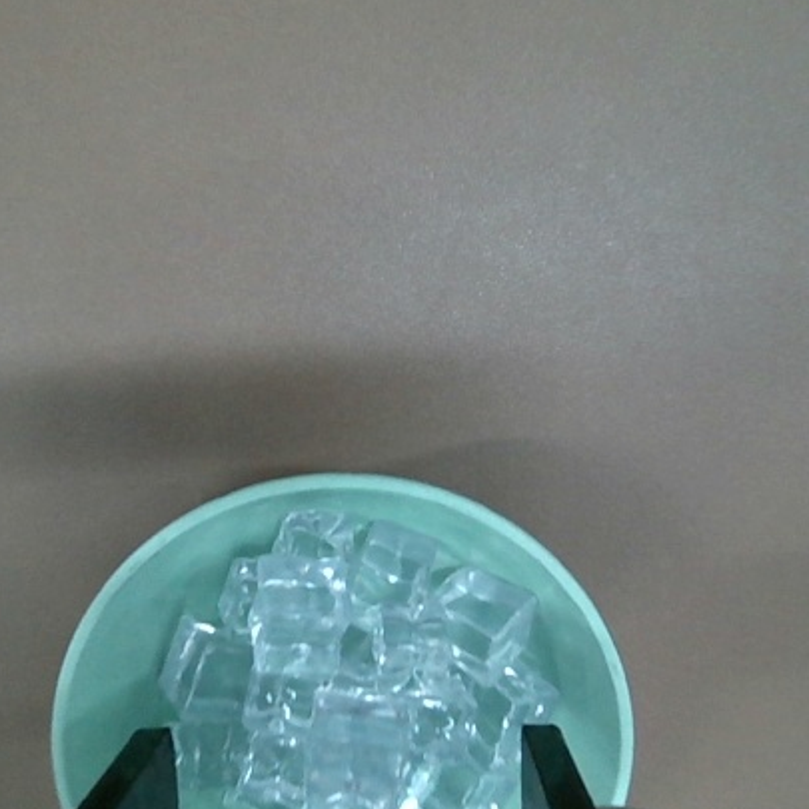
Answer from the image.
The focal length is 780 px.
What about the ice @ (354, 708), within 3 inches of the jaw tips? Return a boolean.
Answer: true
